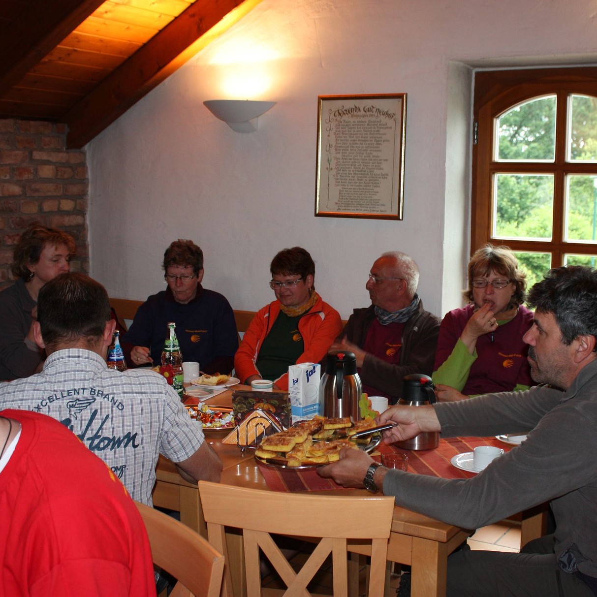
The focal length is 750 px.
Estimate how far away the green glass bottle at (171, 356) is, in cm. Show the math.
Opposite edges: (174, 323), (179, 399)
Real span ≈ 28.8 cm
Span in the image = √((179 - 174)² + (399 - 323)²) = 76 px
Distance = focal length · real span / span in the image = 750 · 28.8 / 76 = 284.2 cm
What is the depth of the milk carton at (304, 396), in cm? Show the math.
Opposite edges: (304, 363), (305, 420)
Real span ≈ 18.8 cm
Span in the image = √((305 - 304)² + (420 - 363)²) = 57 px
Distance = focal length · real span / span in the image = 750 · 18.8 / 57 = 247.4 cm
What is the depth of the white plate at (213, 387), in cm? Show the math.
Opposite edges: (190, 381), (239, 383)
Real span ≈ 19.6 cm
Span in the image = √((239 - 190)² + (383 - 381)²) = 49 px
Distance = focal length · real span / span in the image = 750 · 19.6 / 49 = 300.0 cm
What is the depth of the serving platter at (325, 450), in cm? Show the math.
Opposite edges: (255, 458), (381, 440)
Real span ≈ 35.8 cm
Span in the image = √((381 - 255)² + (458 - 440)²) = 127 px
Distance = focal length · real span / span in the image = 750 · 35.8 / 127 = 211.4 cm
